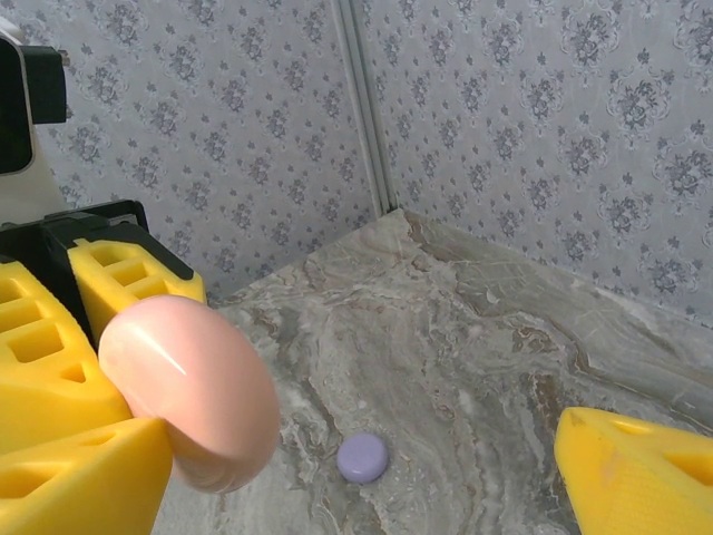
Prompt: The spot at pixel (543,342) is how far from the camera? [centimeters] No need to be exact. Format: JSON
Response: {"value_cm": 51}

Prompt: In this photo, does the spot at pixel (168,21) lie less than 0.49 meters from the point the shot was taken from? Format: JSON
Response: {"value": false}

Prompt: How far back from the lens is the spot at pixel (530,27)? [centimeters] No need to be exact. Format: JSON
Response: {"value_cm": 51}

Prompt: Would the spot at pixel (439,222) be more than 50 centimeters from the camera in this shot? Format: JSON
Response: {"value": true}

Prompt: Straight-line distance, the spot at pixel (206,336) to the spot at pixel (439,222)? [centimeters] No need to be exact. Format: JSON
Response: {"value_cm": 77}

